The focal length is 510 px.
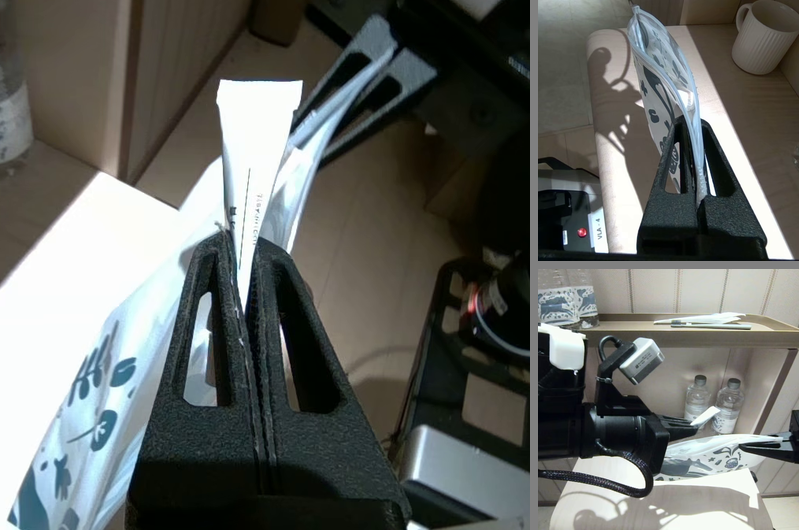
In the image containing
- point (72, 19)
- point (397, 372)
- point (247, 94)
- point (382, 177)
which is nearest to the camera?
point (247, 94)

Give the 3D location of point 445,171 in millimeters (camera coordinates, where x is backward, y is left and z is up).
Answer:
(-1604, -527, 277)

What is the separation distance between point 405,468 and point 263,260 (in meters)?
0.402

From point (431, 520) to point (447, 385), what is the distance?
0.124 m

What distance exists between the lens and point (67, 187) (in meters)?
0.398

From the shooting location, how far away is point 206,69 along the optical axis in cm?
168.4

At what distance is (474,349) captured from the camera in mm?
546

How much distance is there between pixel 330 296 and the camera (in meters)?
1.347

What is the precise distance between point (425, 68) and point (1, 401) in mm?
295

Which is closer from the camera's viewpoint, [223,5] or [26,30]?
[26,30]

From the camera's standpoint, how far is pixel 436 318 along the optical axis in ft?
1.844

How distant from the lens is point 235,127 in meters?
0.117

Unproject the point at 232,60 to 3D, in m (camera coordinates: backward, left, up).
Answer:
(-1.824, 0.119, 0.725)

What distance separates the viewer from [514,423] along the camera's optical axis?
514mm

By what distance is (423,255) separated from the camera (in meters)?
1.537

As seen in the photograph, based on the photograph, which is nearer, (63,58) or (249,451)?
(249,451)

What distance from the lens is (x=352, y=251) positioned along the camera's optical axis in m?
1.453

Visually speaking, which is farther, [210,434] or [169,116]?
[169,116]

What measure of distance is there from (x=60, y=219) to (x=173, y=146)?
1.235m

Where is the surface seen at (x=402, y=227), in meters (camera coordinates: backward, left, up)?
(-1.567, -0.394, 0.107)

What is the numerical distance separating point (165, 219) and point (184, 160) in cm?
118.1

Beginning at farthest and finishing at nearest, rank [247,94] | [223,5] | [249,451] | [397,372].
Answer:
[223,5] → [397,372] → [247,94] → [249,451]

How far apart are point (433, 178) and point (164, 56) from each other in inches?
36.29
